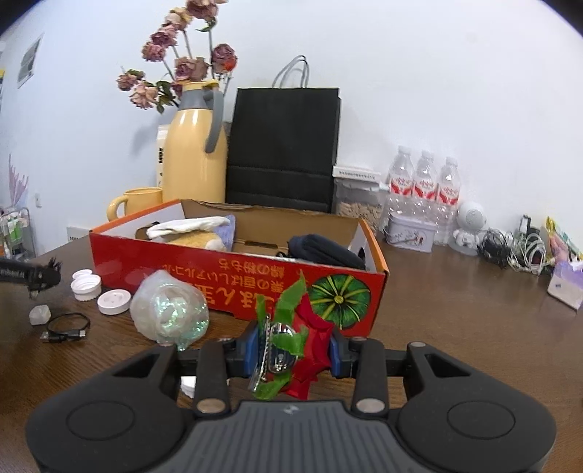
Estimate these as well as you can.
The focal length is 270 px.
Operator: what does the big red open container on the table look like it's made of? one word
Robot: cardboard
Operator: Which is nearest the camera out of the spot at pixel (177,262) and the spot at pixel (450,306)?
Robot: The spot at pixel (177,262)
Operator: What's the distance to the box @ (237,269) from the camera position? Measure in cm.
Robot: 23.4 cm
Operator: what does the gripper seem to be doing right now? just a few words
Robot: holding a shiny red and green item
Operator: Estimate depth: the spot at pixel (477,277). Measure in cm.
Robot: 43.2 cm
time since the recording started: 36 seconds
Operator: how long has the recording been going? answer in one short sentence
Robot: it's been going for 36 seconds.
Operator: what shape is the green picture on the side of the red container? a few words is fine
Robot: roughly round
